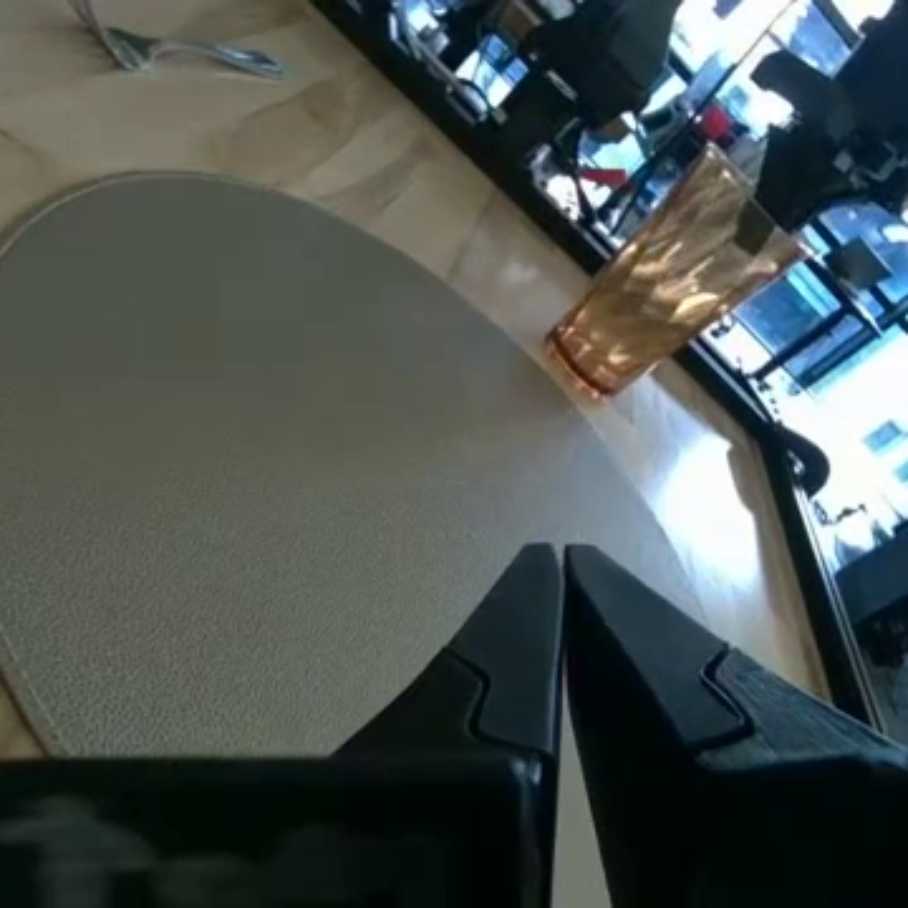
(1) If you want to line up with the amber cup located at (x=710, y=250), is it a left or a right move? Format: JSON
Solution: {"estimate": "right"}
(2) Straight-line distance, gripper fingertips to the silver utensil located at (x=132, y=49) in cm? No need to be exact. Format: JSON
Solution: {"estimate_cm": 40}
(3) What is the forward (approach-axis) distance from the jaw tips to the amber cup located at (x=710, y=250) in cm? No need to be exact. Format: JSON
Solution: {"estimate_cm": 41}
